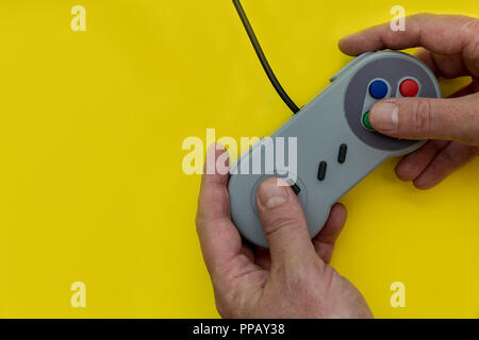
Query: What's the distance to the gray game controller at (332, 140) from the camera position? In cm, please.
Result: Depth: 35.3 cm.
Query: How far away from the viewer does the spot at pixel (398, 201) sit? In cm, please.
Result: Its depth is about 39.4 cm.
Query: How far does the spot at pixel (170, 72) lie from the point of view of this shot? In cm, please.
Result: About 38.7 cm from the camera.
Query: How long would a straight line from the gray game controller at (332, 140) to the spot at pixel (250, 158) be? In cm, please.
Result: Best guess: 4.8 cm.
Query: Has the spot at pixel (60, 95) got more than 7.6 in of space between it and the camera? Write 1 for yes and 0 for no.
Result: 1
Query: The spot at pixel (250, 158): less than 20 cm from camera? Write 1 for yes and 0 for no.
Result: 0
